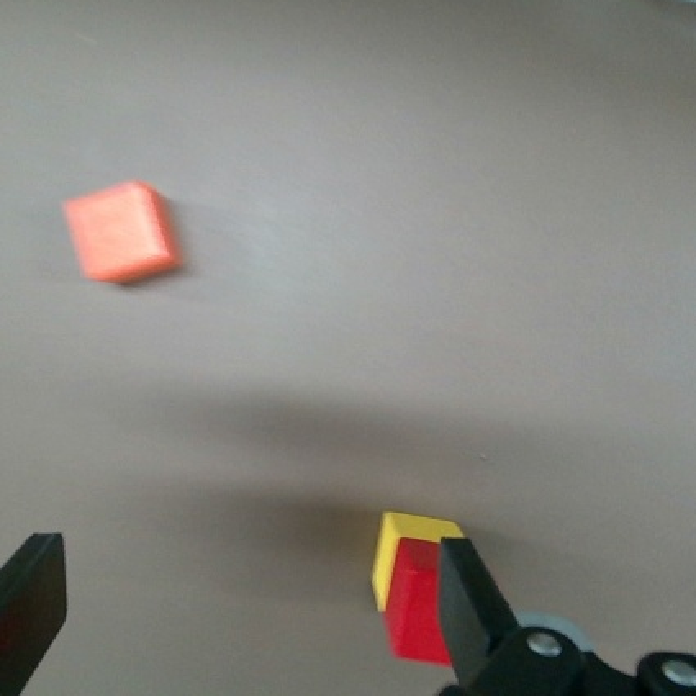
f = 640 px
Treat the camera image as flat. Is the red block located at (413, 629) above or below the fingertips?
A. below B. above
A

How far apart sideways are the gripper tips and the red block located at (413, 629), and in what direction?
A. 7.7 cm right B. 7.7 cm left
A

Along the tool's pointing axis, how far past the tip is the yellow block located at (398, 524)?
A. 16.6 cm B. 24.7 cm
B

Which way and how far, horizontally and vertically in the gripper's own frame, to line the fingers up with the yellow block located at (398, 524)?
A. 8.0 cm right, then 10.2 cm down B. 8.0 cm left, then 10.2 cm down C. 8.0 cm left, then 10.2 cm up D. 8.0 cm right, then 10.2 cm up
A

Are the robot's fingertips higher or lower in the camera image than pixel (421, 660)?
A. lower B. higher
B

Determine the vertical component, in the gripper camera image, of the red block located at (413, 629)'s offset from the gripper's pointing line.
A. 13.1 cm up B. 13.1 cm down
B

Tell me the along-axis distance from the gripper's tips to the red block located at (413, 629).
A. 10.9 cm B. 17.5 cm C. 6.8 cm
B

